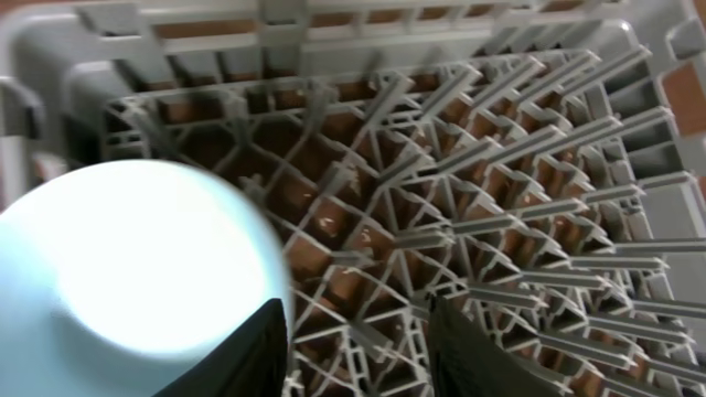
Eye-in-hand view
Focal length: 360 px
Measure the straight-line distance from the point at [166, 56] to the point at [404, 226]. Use centimeters.
21.3 centimeters
Please report the distance between the lens and the point at [634, 83]. Use centimeters.
34.0 centimeters
how far past the point at [166, 56] is the point at [307, 171], depth-wise
Use centimeters.
5.3 centimeters
distance from the point at [634, 83] to the point at [430, 72], in centimeters?
19.9 centimeters
